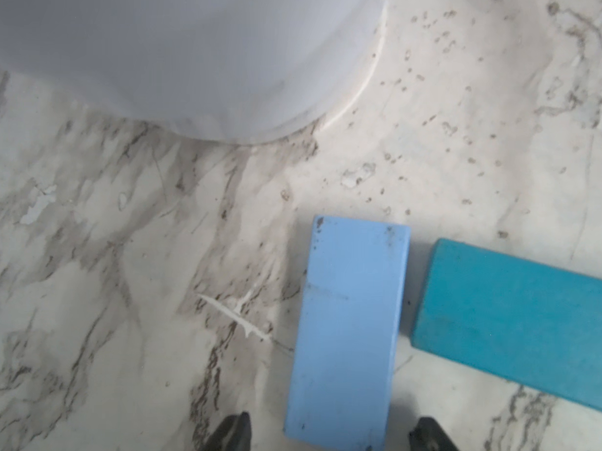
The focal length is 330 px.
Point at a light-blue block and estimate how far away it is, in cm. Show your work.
Position in the image: (351, 300)
Edge pixels: (298, 330), (395, 343)
Apparent size = √((395 − 298)² + (343 − 330)²) = 98 px
True size ≈ 2.8 cm
Distance = focal length × true size / apparent size = 330 × 2.8 / 98 = 9.4 cm
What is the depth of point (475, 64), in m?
0.109
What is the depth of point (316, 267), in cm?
9.7
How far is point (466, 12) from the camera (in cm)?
11.2
